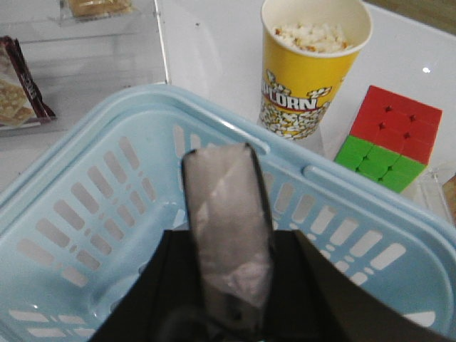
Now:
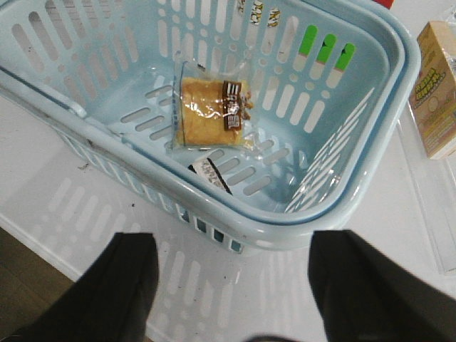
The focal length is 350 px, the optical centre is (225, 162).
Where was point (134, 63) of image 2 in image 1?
[152, 203]
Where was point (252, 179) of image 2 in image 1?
out of view
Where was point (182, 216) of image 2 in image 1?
out of view
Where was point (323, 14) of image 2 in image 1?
[368, 214]
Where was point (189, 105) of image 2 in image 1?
hidden
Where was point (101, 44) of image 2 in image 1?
[117, 206]
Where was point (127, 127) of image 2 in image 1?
hidden
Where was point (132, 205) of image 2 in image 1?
out of view
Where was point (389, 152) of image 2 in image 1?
hidden
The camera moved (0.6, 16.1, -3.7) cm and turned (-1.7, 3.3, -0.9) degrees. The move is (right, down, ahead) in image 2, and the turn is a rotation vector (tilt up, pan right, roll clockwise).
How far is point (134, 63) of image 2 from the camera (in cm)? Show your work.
Same point in image 1: (152, 203)
Lens distortion: small
With the camera's turn undone = (152, 203) rotated by (1.7, -3.3, 0.9) degrees = (130, 192)
Parallax in y = 192 - 63 = 129 px
Pixels from centre = 192 - 162 = 30 px
Depth = (focal length * move down - pixels from centre * move ahead) / parallax = (350 * 16.1 - 30 * (-3.7)) / 129 = (5635 - (-111)) / 129 = 5746 / 129 = 44.5 cm
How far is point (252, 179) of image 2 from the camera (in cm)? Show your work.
Same point in image 1: out of view, so can't triangulate
Depth by eye: about 40.7 cm
